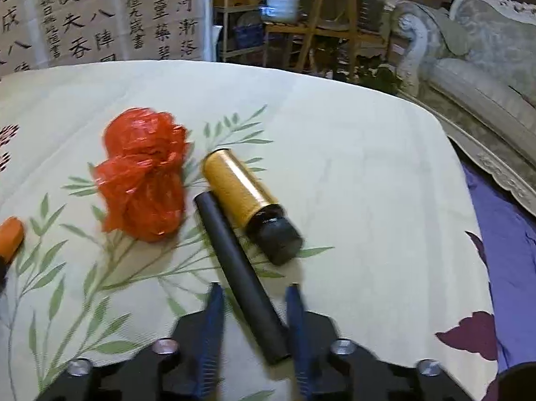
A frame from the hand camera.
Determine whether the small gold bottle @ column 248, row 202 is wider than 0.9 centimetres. Yes
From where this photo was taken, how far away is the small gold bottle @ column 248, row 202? I'd say 5 inches.
